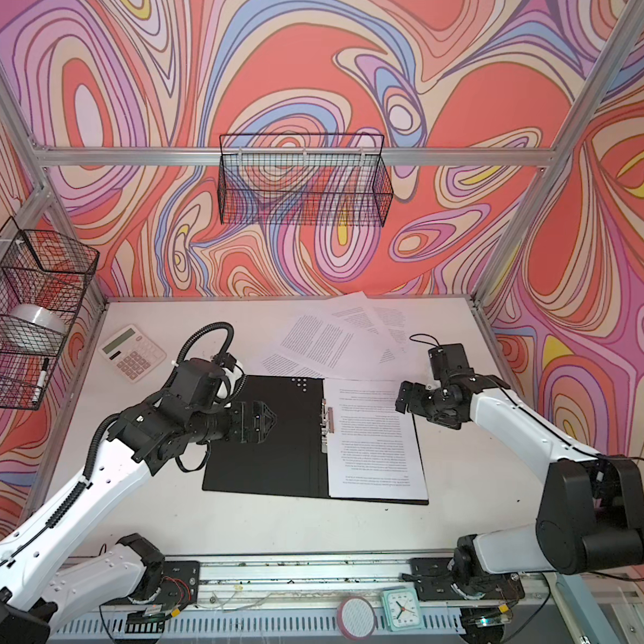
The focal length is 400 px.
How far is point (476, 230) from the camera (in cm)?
111.2
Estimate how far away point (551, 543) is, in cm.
46.4
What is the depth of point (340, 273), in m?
1.22
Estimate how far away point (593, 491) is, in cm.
48.1
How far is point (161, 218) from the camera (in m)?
1.06
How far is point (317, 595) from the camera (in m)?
0.74
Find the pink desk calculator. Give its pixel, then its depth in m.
(130, 349), 1.071 m
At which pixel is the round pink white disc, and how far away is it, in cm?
(357, 617), 67.9 cm
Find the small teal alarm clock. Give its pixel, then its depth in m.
(402, 608), 0.705 m
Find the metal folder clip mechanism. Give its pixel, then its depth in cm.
(327, 412), 97.3 cm
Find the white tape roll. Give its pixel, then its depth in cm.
(37, 319), 75.2 cm
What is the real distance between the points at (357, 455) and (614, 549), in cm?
51.2
